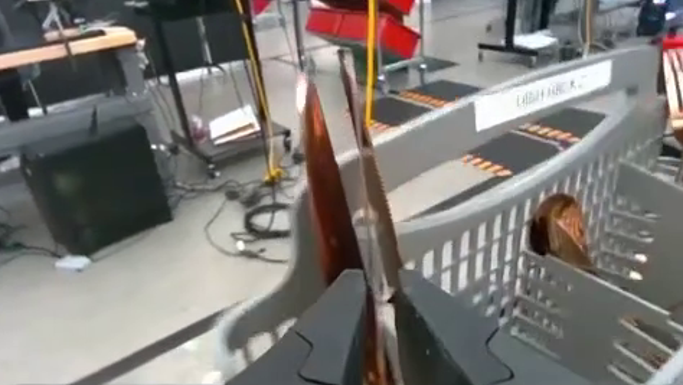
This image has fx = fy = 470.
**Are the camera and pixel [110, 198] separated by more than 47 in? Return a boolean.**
true

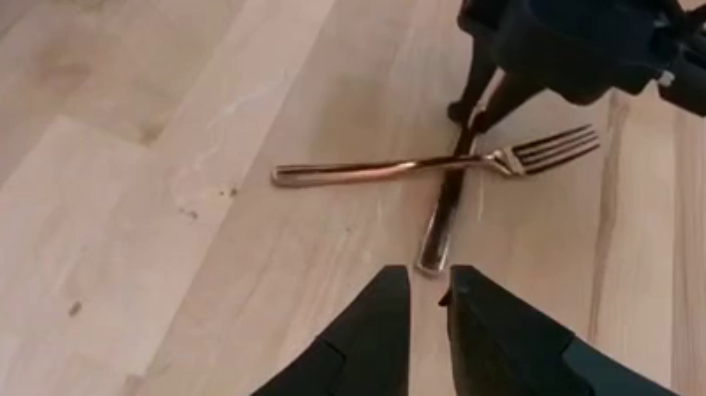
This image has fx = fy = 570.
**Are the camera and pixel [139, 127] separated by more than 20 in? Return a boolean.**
false

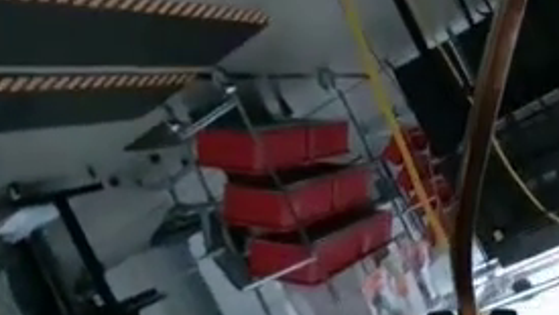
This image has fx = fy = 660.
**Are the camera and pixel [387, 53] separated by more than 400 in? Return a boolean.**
false

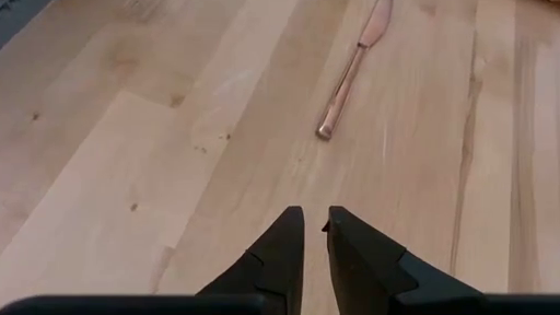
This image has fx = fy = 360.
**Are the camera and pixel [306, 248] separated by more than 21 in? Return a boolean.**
false

